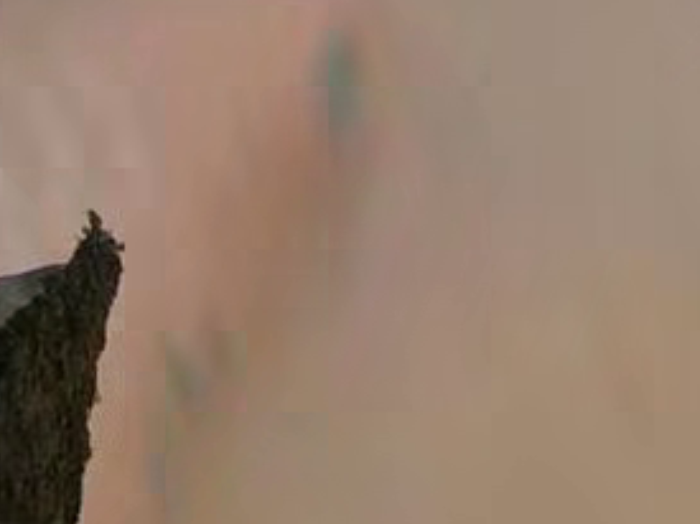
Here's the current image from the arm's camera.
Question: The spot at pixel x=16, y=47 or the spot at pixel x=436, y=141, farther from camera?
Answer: spot at pixel x=436, y=141

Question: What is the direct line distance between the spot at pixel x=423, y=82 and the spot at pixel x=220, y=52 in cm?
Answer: 18

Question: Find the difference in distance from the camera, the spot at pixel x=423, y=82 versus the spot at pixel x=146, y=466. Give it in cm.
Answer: 22

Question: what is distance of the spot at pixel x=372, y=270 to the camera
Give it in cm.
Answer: 50

